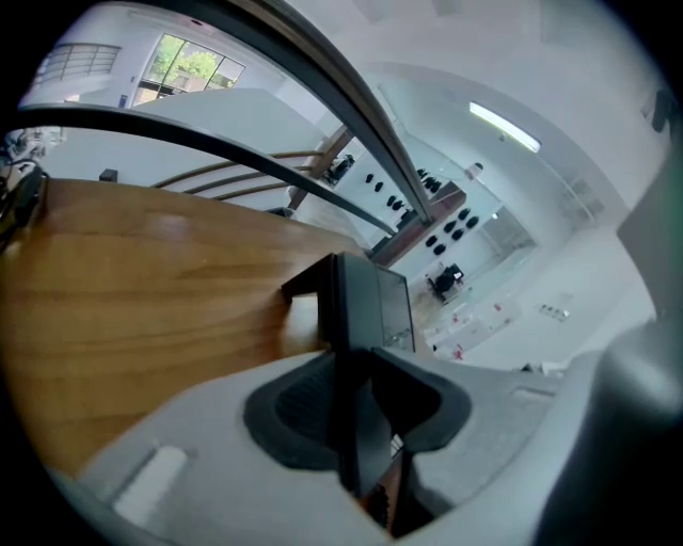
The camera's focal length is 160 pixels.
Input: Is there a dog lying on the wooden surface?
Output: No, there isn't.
Input: the spot at [284, 337] further from lens than the spot at [434, 259]
Output: no
Input: How far back from the lens is the spot at [281, 268]? (Unit: meters) Round it.
Output: ~0.21 m
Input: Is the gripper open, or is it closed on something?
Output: The gripper is closed on a dark, boxy object.
Input: i need the depth for the point at [347, 310]
(Unit: meters) Round it.
Output: ~0.11 m
Input: The spot at [322, 247] — depth? (Unit: meters) Round it.
Output: ~0.33 m
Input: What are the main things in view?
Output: Gripper, dark boxy object, wooden surface, dark railings, window, ceiling light
